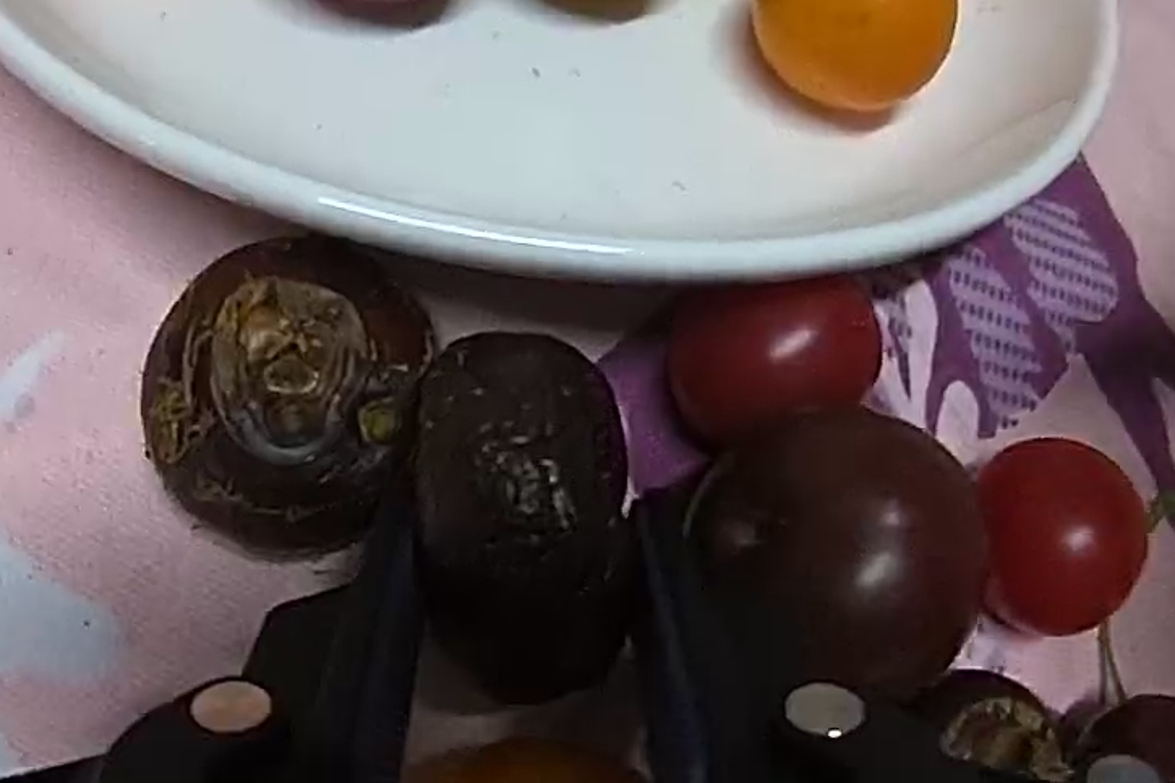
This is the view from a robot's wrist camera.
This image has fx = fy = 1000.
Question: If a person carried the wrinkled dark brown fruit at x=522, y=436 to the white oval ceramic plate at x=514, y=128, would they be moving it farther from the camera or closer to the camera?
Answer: Farther

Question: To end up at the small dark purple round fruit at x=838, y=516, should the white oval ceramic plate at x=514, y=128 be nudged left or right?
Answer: Right

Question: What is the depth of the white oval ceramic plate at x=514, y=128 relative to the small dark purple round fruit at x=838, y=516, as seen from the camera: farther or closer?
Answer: Farther

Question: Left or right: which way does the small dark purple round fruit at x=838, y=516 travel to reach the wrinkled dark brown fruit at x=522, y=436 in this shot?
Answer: Left

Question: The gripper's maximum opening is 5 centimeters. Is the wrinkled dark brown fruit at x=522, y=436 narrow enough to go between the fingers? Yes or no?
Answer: Yes

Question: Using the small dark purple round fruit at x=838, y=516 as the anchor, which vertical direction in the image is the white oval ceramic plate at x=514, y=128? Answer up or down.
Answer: Up

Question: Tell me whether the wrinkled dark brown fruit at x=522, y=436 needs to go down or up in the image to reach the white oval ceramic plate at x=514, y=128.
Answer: Up

